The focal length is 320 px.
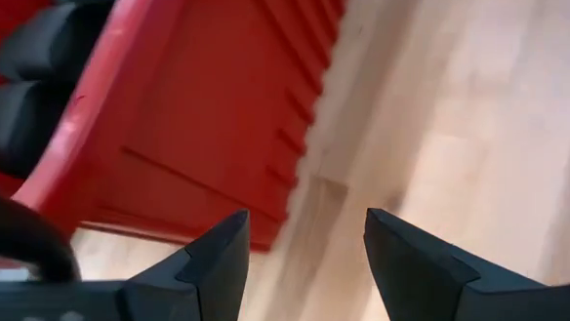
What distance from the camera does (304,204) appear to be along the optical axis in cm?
28.0

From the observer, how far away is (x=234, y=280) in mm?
81

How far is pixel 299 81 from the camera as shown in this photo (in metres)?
0.269

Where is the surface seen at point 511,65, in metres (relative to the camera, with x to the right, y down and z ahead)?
(0.172, -0.072, 0.241)

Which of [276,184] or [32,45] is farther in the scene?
[32,45]

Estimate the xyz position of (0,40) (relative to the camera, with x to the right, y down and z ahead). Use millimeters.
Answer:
(-364, -154, 399)

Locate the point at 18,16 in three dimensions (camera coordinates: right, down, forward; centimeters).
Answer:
(-35.2, -19.0, 41.2)

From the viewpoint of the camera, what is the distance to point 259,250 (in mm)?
262

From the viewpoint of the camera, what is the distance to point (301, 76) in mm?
272

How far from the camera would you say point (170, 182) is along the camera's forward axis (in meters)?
0.161

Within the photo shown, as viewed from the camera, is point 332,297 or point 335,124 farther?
point 335,124

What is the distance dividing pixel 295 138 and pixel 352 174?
0.190ft

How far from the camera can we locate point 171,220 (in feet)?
0.543

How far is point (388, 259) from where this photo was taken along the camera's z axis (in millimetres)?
85

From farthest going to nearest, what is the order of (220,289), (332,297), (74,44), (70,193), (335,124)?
(74,44) > (335,124) > (332,297) > (70,193) > (220,289)

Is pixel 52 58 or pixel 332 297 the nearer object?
pixel 332 297

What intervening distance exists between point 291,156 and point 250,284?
0.118 metres

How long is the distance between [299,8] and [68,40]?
0.262m

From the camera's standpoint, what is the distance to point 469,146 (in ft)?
0.767

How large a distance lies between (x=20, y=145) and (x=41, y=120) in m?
0.032

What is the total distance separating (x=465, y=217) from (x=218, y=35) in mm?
199

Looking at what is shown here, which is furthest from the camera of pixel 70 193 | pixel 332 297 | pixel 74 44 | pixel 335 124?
pixel 74 44

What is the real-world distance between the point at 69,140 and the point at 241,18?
12.2 centimetres
